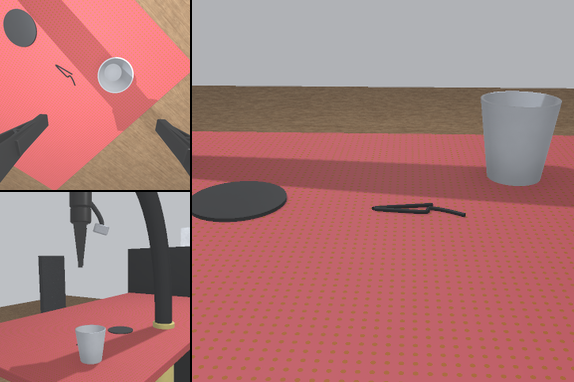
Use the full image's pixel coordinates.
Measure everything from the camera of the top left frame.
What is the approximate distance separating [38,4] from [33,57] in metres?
0.151

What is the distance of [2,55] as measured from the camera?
0.371 m

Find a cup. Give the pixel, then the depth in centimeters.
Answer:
(115, 75), 34.9 centimeters

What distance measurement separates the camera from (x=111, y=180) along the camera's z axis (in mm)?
1503

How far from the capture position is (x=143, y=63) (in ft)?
1.097

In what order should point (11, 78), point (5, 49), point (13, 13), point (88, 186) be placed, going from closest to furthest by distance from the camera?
point (13, 13) < point (5, 49) < point (11, 78) < point (88, 186)

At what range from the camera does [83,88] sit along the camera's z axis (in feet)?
1.237

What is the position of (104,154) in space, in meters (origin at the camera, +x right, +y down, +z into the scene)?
(0.129, 0.770, 1.378)

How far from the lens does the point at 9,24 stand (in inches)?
13.25

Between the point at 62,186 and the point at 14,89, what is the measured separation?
1875 mm

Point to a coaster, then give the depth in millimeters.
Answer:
[20, 27], 336 millimeters

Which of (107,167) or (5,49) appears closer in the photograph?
(5,49)

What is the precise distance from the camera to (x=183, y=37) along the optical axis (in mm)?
918

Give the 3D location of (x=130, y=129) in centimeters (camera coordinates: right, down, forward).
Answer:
(41.4, 40.5, 123.7)

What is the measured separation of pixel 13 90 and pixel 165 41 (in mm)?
540

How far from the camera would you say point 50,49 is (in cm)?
35.0

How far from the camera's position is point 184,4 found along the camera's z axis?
33.50 inches

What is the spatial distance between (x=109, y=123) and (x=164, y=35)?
0.334 metres

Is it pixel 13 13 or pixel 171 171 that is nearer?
pixel 13 13
